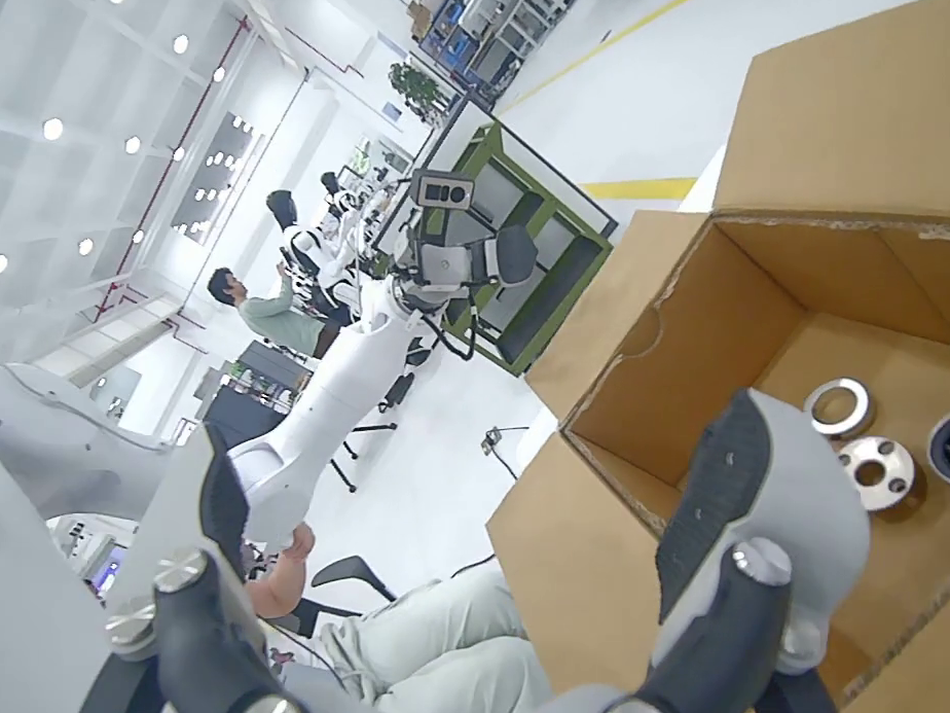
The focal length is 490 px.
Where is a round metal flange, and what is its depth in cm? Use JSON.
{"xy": [881, 465], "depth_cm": 33.5}
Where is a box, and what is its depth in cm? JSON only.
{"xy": [926, 220], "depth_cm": 24.1}
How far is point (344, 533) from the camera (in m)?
3.253
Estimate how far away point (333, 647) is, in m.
0.979
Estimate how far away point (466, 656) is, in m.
0.861
